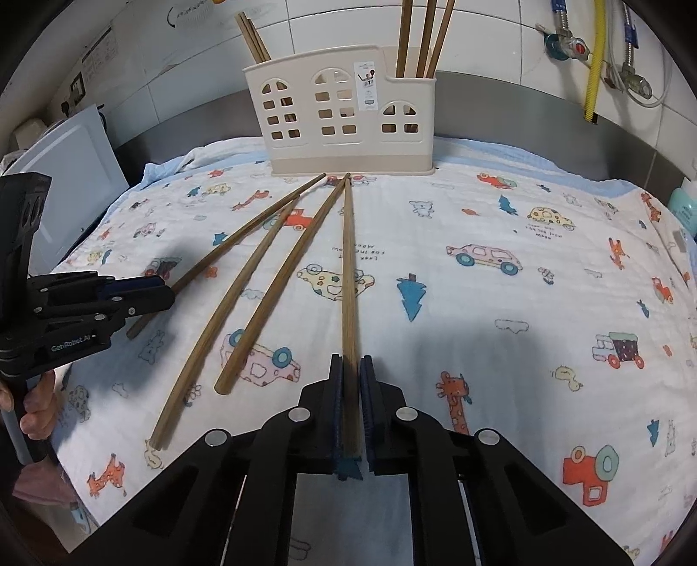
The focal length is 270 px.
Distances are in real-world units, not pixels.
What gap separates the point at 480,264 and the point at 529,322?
0.175 ft

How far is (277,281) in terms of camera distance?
6.75 inches

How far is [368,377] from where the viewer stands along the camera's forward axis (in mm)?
103

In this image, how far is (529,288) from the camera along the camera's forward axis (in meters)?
0.15

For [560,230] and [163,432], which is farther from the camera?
[560,230]

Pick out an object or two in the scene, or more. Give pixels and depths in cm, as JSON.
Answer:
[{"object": "holder", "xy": [344, 118], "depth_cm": 22.2}, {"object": "chopstick", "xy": [347, 279], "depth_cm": 16.5}]

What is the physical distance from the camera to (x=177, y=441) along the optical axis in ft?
0.35

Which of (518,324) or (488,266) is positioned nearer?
(518,324)

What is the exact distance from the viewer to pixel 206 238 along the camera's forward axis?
0.23 metres

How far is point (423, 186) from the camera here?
24.0 centimetres

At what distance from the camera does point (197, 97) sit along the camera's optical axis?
33.3cm

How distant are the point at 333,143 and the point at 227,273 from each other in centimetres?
17.2

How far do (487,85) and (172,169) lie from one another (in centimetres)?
55.4

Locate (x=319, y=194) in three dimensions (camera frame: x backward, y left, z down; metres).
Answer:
(-0.247, 0.027, -0.099)

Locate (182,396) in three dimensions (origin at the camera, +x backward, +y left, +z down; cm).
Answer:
(-12.5, 9.5, 5.8)

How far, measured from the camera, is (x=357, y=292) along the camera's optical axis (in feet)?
0.52

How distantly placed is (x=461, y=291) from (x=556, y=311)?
0.07 metres

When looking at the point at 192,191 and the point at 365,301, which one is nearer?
the point at 365,301
